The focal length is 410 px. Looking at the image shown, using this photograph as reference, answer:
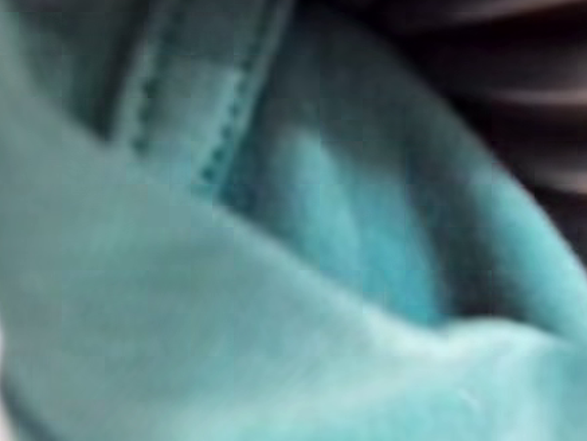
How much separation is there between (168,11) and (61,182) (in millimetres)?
25

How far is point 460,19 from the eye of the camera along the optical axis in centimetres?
6.2

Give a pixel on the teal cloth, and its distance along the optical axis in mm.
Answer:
(294, 371), 44 mm

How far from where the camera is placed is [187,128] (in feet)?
0.176

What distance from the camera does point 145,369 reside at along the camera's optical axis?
0.044 meters

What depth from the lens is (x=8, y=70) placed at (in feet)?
0.164

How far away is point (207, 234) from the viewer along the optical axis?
4.6cm

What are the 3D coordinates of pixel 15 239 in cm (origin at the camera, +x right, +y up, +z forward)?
(-3.3, -0.3, 5.1)

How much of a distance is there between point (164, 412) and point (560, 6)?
2.83 inches

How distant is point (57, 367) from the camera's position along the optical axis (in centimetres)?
4.8

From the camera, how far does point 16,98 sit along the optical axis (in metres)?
0.049

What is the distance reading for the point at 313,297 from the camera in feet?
0.147

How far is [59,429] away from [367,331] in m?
0.037

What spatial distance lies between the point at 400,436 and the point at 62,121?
2.11 inches

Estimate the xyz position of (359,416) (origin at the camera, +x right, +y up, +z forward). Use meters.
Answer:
(0.008, -0.024, 0.047)
